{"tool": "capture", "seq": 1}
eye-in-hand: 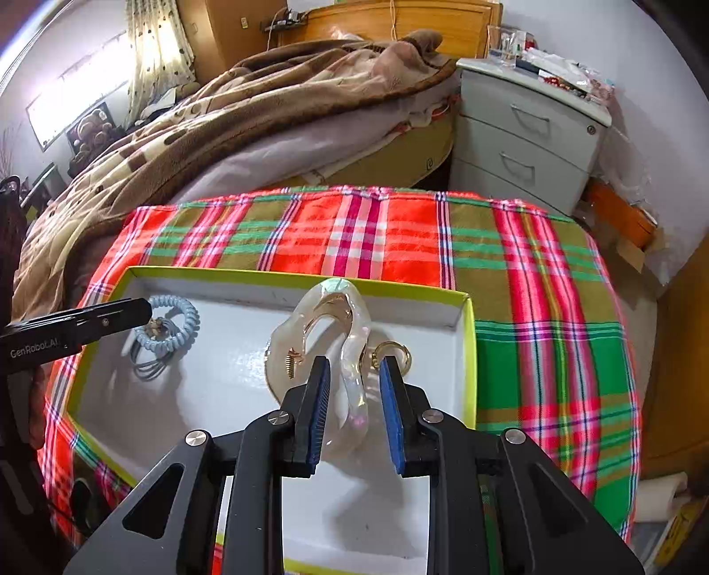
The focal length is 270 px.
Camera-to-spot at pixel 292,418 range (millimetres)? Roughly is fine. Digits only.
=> 77
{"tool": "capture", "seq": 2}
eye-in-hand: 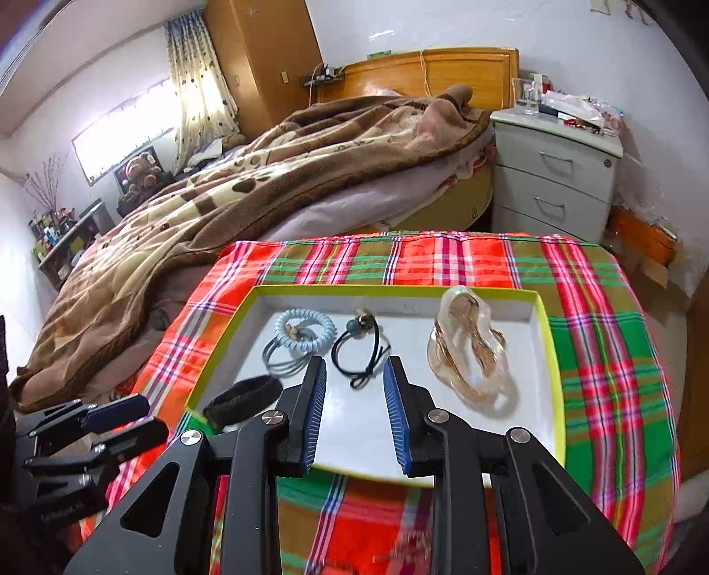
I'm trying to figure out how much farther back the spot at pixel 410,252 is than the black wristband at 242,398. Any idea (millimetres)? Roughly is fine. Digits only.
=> 134
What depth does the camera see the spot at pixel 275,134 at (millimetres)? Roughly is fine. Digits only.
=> 1099
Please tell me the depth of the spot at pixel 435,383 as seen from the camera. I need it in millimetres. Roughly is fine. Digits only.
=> 192
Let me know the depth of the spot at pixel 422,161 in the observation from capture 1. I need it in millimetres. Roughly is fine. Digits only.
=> 643
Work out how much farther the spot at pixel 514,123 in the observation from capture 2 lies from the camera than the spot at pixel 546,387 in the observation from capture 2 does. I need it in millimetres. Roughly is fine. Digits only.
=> 379
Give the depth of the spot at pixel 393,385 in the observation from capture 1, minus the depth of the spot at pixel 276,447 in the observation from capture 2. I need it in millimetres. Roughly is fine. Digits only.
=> 26
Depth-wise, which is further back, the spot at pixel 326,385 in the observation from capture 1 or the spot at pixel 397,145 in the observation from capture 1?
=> spot at pixel 397,145 in the observation from capture 1
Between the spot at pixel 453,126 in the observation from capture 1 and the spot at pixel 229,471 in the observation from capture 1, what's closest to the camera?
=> spot at pixel 229,471 in the observation from capture 1
